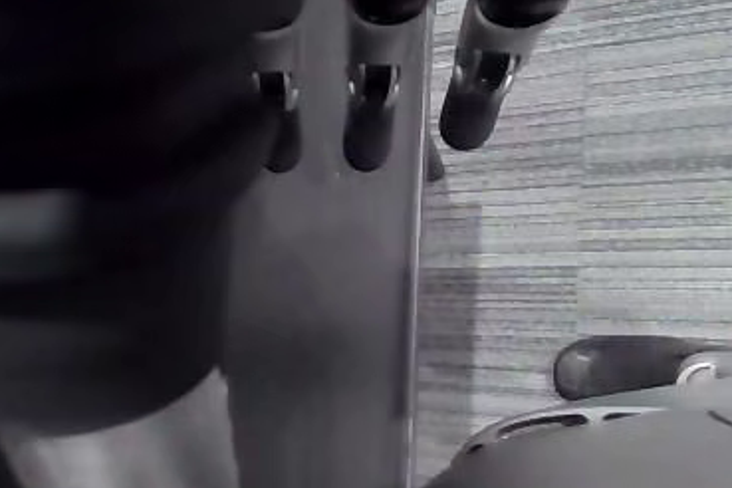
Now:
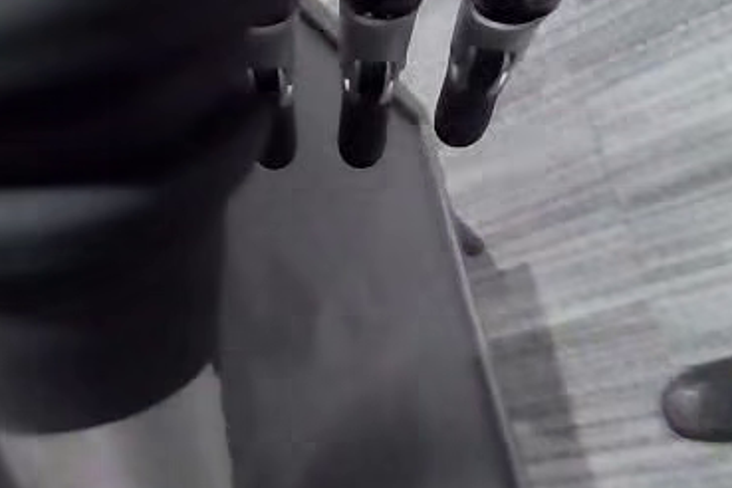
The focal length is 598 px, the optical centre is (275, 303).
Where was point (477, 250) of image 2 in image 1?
[437, 177]
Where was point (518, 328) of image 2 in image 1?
[451, 263]
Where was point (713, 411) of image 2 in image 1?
[595, 379]
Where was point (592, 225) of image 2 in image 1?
[551, 181]
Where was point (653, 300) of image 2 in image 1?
[581, 267]
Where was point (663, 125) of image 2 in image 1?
[649, 102]
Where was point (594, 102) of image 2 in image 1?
[594, 58]
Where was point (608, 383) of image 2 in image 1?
[514, 333]
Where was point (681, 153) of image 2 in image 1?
[655, 134]
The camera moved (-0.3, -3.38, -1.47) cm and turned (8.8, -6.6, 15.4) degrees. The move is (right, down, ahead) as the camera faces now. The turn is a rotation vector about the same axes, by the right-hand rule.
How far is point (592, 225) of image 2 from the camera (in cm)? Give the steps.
Same point in image 1: (551, 181)
Lens distortion: small
Corrected for the turn = (551, 181) rotated by (-8.8, 6.6, -15.4) degrees = (597, 189)
Shift in y = 189 − 225 = -36 px
Pixels from centre = 189 − 303 = -114 px
Depth = (focal length × move down − pixels from centre × move ahead) ÷ shift = (598 × (-3.38) − (-114) × (-1.47)) ÷ (-36) = (-2021.24 − 167.58) ÷ (-36) = -2188.82 ÷ (-36) = 60.8 cm
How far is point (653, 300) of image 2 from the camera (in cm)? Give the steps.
Same point in image 1: (581, 267)
Lens distortion: small
Corrected for the turn = (581, 267) rotated by (-8.8, 6.6, -15.4) degrees = (660, 264)
Shift in y = 264 − 300 = -36 px
Pixels from centre = 264 − 303 = -39 px
Depth = (focal length × move down − pixels from centre × move ahead) ÷ shift = (598 × (-3.38) − (-39) × (-1.47)) ÷ (-36) = (-2021.24 − 57.33) ÷ (-36) = -2078.57 ÷ (-36) = 57.7 cm
